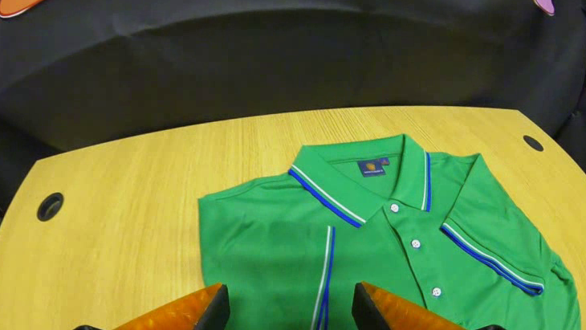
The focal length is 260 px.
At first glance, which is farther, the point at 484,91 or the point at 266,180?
the point at 484,91

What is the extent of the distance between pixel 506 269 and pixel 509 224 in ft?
0.21

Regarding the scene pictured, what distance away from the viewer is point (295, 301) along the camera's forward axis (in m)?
0.17

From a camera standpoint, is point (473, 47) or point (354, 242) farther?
point (473, 47)

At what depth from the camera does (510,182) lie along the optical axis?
0.26 meters

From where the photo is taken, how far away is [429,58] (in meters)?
0.35

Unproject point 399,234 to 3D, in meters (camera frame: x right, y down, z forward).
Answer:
(0.095, 0.068, 0.206)

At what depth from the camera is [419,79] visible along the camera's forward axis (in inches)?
14.93

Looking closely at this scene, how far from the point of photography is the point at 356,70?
352 millimetres

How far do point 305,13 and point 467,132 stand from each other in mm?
326

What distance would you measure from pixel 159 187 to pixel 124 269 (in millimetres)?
118

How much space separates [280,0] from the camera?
10.21 inches

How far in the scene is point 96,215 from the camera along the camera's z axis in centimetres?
23.3

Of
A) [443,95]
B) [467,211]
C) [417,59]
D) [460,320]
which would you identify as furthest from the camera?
[443,95]

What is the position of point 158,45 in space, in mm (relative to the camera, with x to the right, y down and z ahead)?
(-173, -181, 267)

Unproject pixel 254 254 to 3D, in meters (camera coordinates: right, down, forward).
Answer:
(-0.033, 0.084, 0.199)

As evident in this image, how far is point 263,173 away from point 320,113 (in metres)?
0.16

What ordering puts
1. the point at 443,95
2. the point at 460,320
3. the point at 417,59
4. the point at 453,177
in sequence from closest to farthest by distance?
1. the point at 460,320
2. the point at 453,177
3. the point at 417,59
4. the point at 443,95

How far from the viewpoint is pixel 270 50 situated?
1.017 feet

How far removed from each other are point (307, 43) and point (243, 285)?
32.6 centimetres

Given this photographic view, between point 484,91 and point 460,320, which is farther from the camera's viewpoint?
point 484,91

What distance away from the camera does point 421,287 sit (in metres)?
0.16

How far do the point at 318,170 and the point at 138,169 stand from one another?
0.764 ft
